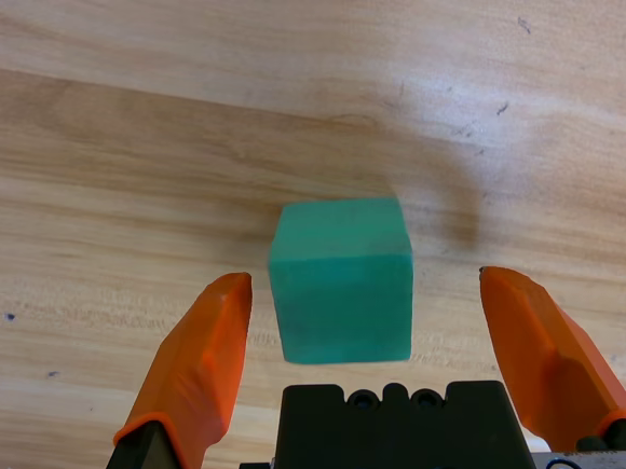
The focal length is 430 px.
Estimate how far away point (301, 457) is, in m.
0.069
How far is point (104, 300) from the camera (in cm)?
17.5
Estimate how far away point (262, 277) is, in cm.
16.9
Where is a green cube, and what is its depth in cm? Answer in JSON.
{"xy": [342, 256], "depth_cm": 11.7}
